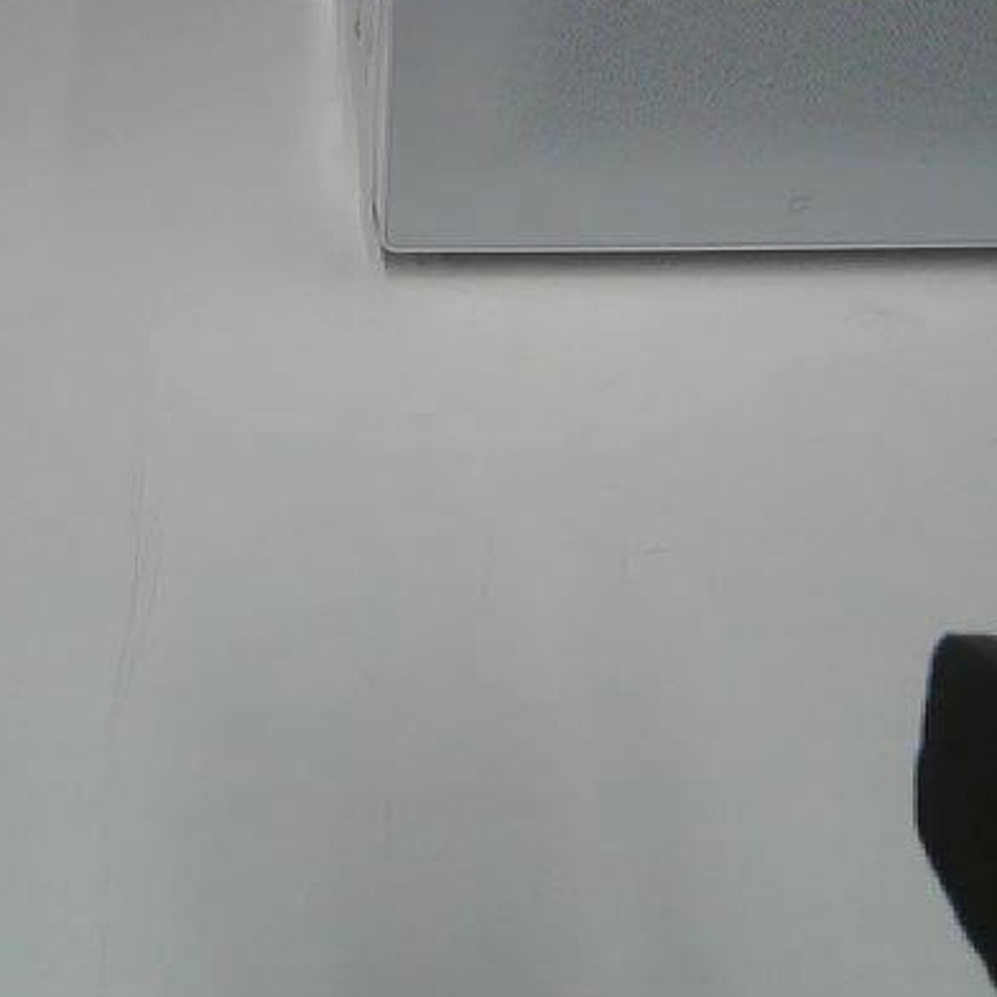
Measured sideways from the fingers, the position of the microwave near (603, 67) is 7.4 cm right.
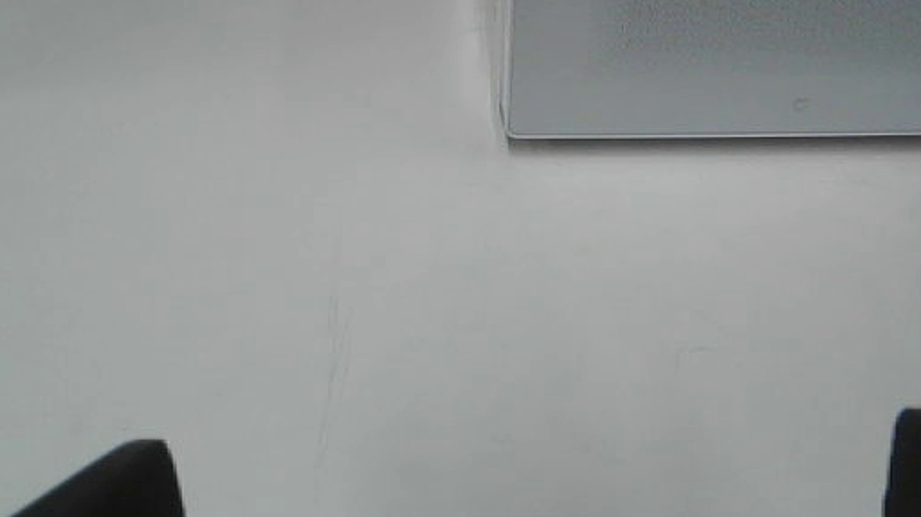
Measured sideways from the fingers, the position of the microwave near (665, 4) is 7.6 cm right.
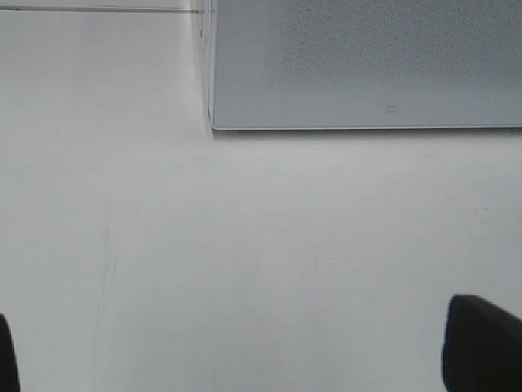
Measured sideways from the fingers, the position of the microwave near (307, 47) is 7.4 cm right.
